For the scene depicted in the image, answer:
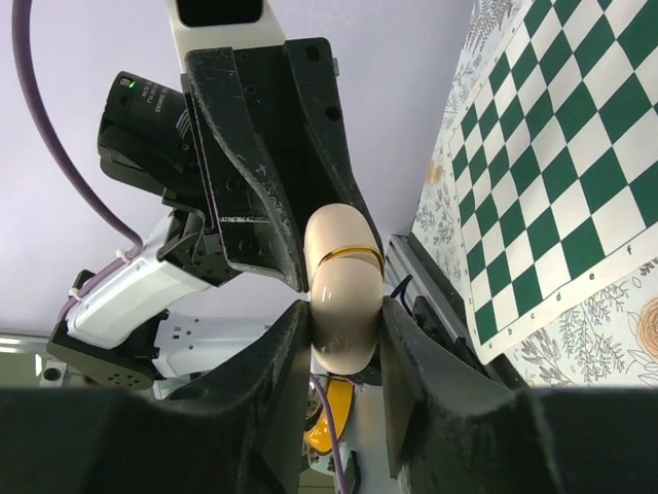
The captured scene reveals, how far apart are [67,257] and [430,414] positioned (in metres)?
0.862

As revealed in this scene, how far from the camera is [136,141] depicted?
0.900 ft

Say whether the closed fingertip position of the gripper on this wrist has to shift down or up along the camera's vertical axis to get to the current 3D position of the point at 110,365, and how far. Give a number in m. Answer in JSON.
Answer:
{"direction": "down", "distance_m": 0.103}

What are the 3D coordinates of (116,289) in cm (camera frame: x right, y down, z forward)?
(-19.2, 3.9, 40.9)

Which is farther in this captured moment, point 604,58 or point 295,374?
point 604,58

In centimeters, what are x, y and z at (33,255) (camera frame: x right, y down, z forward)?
(-50.9, 1.5, 78.1)

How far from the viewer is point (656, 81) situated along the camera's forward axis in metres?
0.287

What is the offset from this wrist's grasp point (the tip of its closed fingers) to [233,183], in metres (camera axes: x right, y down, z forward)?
(-0.051, -0.050, 0.065)

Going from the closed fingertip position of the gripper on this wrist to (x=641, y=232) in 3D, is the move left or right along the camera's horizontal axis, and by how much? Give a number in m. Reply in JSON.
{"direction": "right", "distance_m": 0.200}

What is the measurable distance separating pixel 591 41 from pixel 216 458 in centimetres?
42.5

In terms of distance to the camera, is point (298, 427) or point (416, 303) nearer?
point (298, 427)

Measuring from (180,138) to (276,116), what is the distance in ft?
0.285

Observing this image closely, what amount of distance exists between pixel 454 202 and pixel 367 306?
1.563ft

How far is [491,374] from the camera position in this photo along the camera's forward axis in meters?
0.440

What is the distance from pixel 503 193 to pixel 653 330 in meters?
0.221

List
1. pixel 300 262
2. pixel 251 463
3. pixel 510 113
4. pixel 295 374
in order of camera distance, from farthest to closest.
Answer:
pixel 510 113 > pixel 300 262 > pixel 295 374 > pixel 251 463

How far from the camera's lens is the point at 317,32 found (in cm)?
67.9

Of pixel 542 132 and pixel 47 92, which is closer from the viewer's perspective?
pixel 542 132

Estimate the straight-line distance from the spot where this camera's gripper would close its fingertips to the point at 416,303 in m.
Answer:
0.494

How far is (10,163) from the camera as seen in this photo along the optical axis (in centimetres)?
70.9

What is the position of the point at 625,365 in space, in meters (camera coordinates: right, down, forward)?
(0.195, 0.078, 0.281)

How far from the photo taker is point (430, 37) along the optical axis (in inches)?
27.42

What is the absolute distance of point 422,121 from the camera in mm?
748

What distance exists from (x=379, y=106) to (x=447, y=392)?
28.00 inches

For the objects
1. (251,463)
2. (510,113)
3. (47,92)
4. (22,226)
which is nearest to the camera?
(251,463)

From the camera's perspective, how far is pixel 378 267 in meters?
0.136

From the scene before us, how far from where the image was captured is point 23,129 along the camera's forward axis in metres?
0.687
